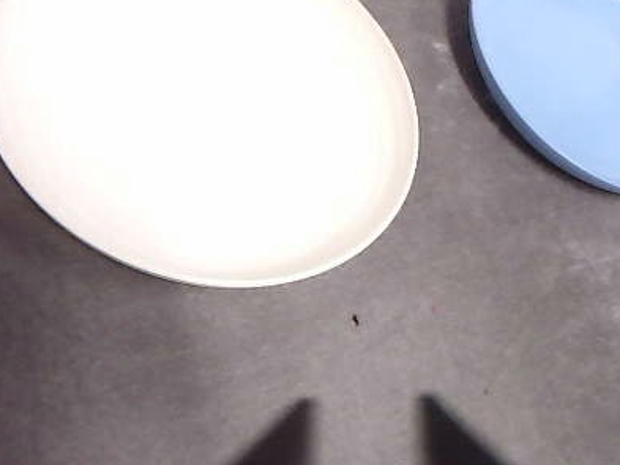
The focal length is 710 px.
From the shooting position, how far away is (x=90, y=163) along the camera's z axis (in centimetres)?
32.6

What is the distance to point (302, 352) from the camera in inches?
12.80

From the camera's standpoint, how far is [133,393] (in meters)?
0.295

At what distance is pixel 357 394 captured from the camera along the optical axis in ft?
1.065

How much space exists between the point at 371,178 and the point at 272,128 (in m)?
0.057

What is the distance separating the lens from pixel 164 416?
29.5cm

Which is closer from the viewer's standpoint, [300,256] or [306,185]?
[300,256]

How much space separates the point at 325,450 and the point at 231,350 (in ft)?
0.195

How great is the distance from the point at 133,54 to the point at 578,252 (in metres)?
0.263

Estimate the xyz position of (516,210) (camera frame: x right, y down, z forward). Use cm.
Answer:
(11.8, -1.3, 40.1)

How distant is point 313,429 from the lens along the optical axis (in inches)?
12.26

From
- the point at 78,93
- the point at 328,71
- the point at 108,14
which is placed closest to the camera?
the point at 78,93

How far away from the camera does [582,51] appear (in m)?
0.472

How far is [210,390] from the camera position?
0.305 meters

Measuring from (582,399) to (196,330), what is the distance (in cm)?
20.1

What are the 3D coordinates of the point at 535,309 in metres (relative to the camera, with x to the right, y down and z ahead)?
(0.121, 0.042, 0.376)
